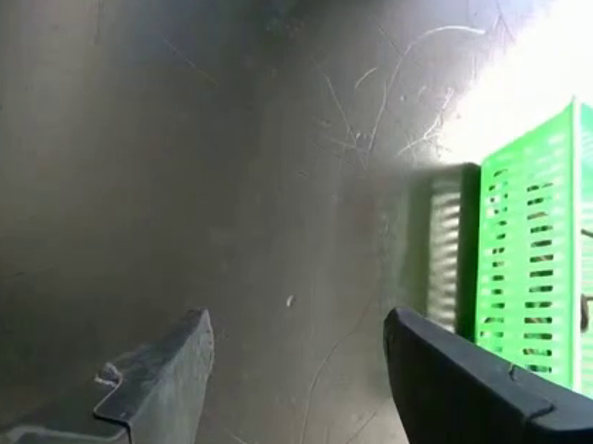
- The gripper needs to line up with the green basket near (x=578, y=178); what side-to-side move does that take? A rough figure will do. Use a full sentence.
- The TCP must translate sideways to align with the green basket, by 5 in right.
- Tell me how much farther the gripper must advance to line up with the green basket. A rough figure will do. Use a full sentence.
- Along the gripper's pointing direction, the green basket lies ahead of the fingertips by 4 in.
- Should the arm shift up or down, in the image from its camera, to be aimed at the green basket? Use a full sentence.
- Pointing the TCP at the green basket means moving it in the image up.
